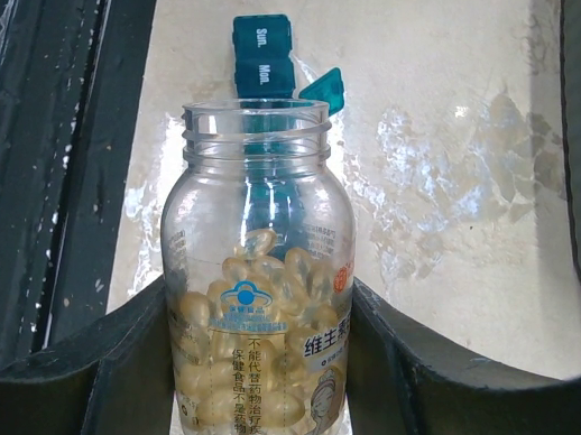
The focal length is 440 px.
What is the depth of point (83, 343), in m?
0.086
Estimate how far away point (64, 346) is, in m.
0.085
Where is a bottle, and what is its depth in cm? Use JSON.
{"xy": [258, 216], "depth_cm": 9.7}
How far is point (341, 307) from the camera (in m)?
0.110
